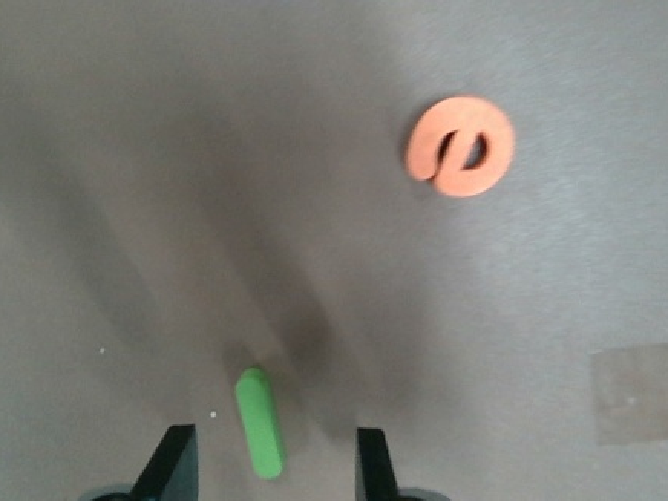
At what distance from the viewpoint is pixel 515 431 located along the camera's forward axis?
17.5 cm

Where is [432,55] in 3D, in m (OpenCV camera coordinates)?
(0.026, -0.051, 0.155)

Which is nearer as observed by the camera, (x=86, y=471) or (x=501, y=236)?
(x=501, y=236)

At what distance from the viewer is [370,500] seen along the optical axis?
0.124m

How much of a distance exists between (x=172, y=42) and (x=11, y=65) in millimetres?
47

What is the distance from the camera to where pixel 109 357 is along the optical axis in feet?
0.585

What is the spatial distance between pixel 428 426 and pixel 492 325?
0.036 meters

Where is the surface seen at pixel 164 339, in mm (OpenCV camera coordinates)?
(-51, 27, 176)

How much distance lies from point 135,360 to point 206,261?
0.039 meters

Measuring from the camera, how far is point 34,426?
7.27 inches

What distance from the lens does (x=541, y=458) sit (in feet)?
0.580

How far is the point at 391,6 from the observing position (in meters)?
0.153

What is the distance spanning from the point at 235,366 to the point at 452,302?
6.7 cm

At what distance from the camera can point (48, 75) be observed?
16.2 cm

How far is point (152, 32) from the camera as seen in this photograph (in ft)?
0.519

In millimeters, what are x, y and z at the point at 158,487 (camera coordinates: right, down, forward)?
(-38, 51, 127)

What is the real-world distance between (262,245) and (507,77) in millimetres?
80

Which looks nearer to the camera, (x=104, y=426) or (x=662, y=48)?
(x=662, y=48)

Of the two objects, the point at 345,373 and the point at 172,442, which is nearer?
the point at 172,442

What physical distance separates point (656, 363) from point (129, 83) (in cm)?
16.7

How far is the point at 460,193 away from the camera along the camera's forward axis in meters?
0.155
